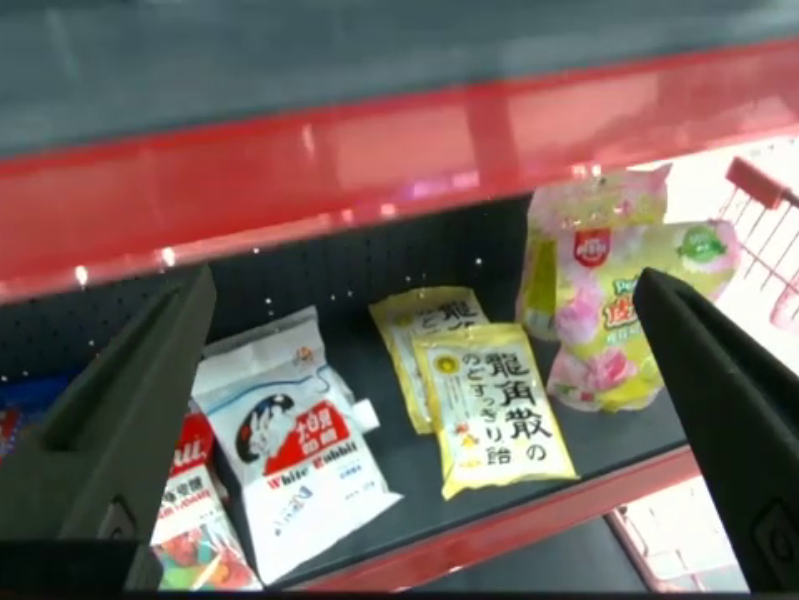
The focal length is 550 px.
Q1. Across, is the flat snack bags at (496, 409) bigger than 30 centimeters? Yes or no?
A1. no

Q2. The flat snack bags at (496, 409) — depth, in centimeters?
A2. 56.1 centimeters

